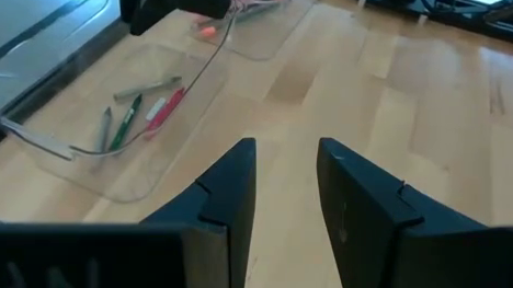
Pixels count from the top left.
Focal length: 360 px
Question: gripper moves left: farther from the green pencil near [124, 127]? (yes/no)
Answer: no

Question: If the robot moves its gripper to the left, does the gripper head away from the pen near [124, 94]? (yes/no)
Answer: no

Question: Assess: does a 8.6 in forward motion of the gripper take the fingertips past the green pencil near [124, 127]? (yes/no)
Answer: no

